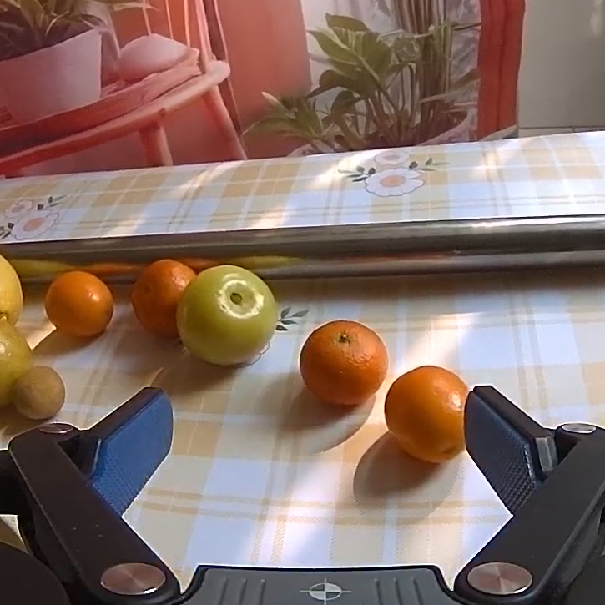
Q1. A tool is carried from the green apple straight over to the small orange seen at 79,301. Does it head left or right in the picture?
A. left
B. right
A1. A.

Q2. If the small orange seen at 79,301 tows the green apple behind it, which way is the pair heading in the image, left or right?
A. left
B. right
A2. A.

